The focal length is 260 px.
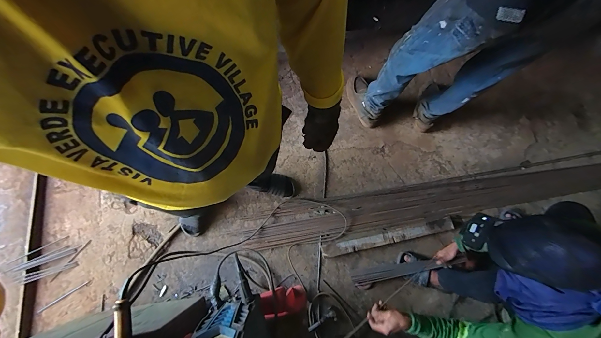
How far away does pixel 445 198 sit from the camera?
4.207 feet

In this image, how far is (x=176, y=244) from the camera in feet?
3.899

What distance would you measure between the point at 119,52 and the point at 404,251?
1.300 m

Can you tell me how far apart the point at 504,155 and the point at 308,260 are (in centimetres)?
113.6

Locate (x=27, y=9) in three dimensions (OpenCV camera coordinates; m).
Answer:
(-0.132, -0.077, 0.126)

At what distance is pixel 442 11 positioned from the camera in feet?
2.449

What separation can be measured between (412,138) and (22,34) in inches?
56.62

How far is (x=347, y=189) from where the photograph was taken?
130.0 cm

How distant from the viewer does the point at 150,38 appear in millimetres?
175

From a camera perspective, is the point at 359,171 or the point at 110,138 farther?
the point at 359,171

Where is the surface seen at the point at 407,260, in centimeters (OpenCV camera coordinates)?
(48.8, 41.8, 118.8)

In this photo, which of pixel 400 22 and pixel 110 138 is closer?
pixel 110 138

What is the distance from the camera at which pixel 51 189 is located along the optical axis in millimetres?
1196

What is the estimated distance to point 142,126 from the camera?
0.658ft

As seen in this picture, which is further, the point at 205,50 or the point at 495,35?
the point at 495,35

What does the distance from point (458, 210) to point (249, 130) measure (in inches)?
51.15

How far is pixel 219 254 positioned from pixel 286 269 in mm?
312

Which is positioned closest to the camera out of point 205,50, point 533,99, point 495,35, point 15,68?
point 15,68

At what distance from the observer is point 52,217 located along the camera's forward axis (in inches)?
47.10

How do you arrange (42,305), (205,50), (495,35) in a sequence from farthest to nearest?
(42,305)
(495,35)
(205,50)

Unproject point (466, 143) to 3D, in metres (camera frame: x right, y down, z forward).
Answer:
(0.867, -0.134, 1.361)

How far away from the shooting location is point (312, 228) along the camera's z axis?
4.067 ft

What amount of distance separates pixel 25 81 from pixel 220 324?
779 millimetres
